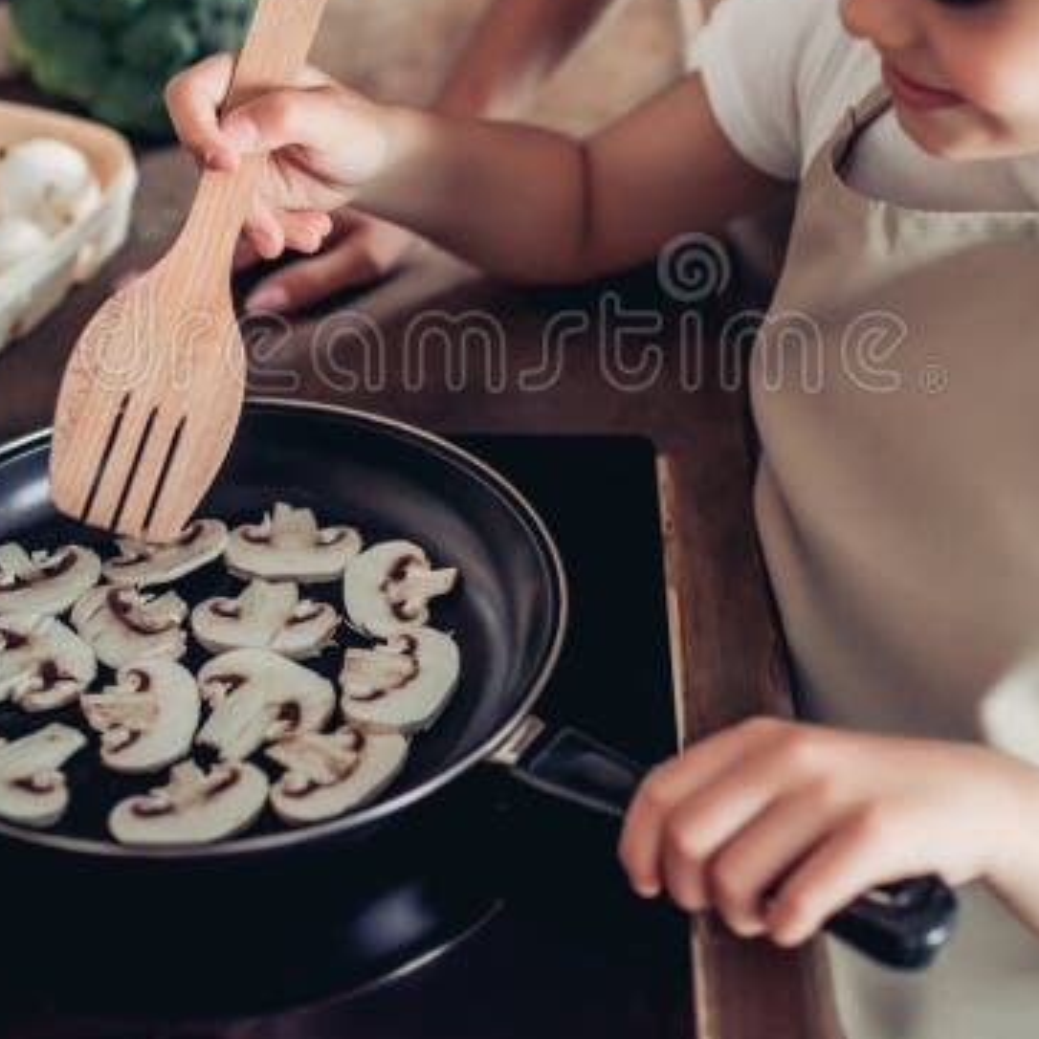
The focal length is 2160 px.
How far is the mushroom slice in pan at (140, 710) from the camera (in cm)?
86.6
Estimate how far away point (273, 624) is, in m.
0.920
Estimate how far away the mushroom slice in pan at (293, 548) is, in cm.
96.5
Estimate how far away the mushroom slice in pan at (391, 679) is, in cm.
89.2
